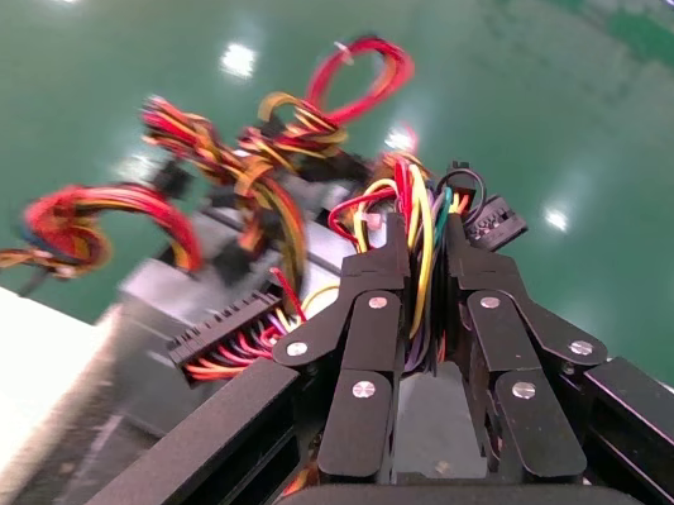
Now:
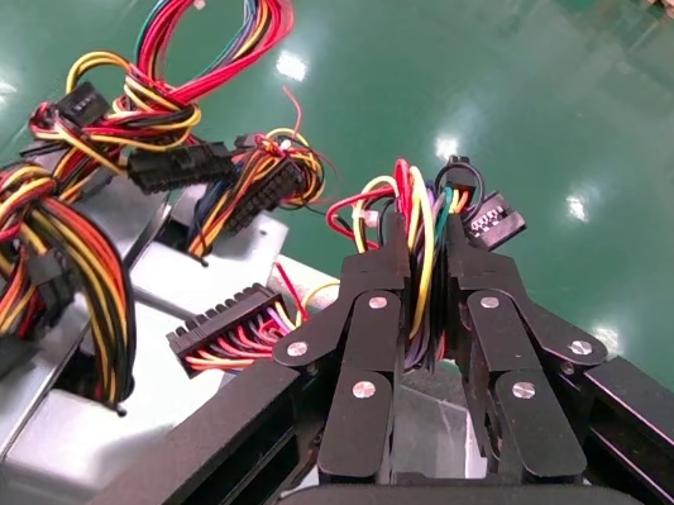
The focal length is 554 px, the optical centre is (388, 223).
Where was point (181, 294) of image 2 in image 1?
[333, 256]
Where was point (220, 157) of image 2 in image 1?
[358, 163]
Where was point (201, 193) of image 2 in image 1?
[346, 191]
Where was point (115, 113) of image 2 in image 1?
[293, 133]
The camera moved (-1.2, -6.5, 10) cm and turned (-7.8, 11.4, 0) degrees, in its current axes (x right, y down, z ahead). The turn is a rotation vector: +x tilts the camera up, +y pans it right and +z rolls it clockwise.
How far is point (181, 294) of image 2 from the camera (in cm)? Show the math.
In image 1: (333, 256)
Lens distortion: small
With the camera's turn undone = (333, 256) rotated by (7.8, -11.4, 0) degrees = (218, 180)
Disparity in y = 180 - 294 = -114 px
Pixels from centre = 180 - 223 = -43 px
Depth = (focal length × move down - pixels from centre × move ahead) / disparity = (554 × (-6.5) - (-43) × 10) / (-114) = (-3601 - (-430)) / (-114) = -3171 / (-114) = 27.8 cm
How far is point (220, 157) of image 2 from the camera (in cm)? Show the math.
In image 1: (358, 163)
Lens distortion: small
With the camera's turn undone = (358, 163) rotated by (7.8, -11.4, 0) degrees = (242, 82)
Disparity in y = 82 - 157 = -75 px
Pixels from centre = 82 - 223 = -141 px
Depth = (focal length × move down - pixels from centre × move ahead) / disparity = (554 × (-6.5) - (-141) × 10) / (-75) = (-3601 - (-1410)) / (-75) = -2191 / (-75) = 29.2 cm
